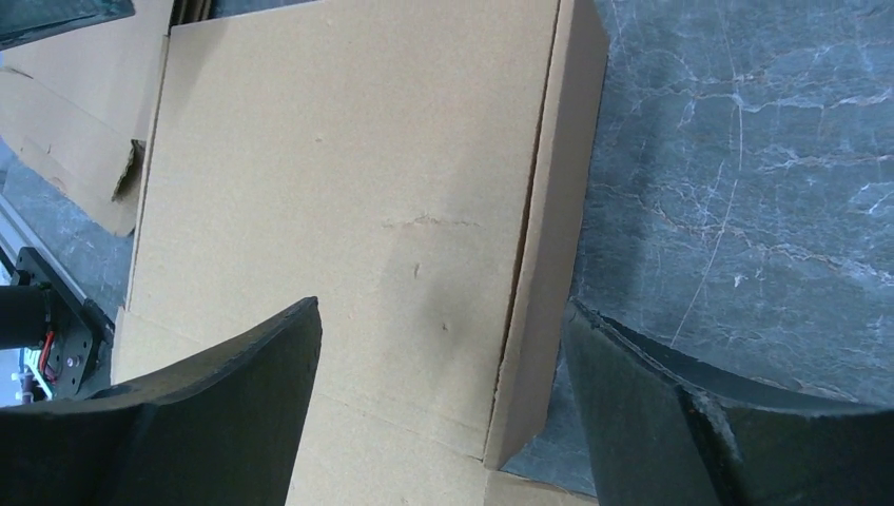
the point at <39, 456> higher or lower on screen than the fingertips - lower
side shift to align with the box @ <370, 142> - 0.03 m left
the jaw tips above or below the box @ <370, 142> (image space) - below
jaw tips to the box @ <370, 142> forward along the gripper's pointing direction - 0.08 m
